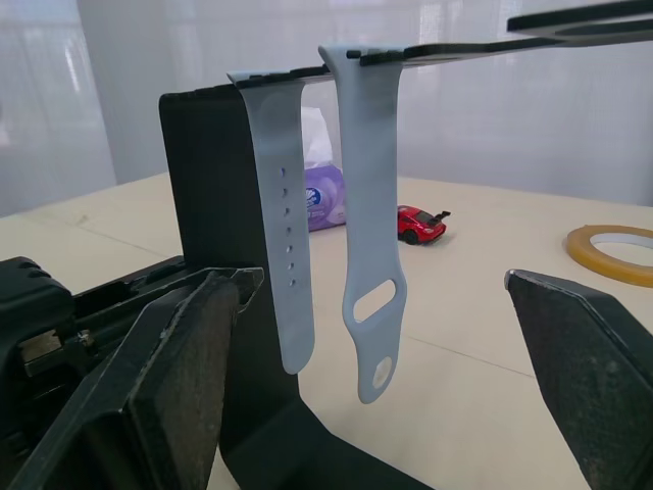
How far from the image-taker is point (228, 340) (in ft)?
0.291

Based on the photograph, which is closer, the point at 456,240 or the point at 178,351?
the point at 178,351

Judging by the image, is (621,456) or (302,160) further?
(302,160)

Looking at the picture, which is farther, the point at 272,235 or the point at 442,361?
the point at 442,361

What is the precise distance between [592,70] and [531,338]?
0.712m

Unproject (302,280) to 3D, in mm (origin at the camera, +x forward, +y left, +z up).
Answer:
(155, 9, -14)

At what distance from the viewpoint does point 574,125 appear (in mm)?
657

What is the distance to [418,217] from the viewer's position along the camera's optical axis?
0.423 meters

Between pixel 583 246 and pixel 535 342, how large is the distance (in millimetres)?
357

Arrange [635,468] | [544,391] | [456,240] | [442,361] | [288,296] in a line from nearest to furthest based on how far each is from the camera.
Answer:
[635,468] < [544,391] < [288,296] < [442,361] < [456,240]

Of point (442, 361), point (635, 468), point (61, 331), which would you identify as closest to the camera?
point (635, 468)

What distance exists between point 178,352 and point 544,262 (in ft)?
1.276

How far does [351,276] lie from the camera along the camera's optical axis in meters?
0.130

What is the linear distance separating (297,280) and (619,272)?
324mm

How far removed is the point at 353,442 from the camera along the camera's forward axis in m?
0.204

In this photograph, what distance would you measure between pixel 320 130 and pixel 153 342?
18.00 inches

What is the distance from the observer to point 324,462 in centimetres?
18.5

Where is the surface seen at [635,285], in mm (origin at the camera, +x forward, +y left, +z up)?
(335, -259, -34)

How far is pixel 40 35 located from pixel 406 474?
44.19 inches

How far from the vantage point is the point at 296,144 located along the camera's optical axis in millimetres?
132

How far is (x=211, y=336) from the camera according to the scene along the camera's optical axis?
78 mm

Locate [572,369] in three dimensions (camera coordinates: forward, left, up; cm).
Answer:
(7.3, -4.5, -2.3)

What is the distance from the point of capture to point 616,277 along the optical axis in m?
0.343
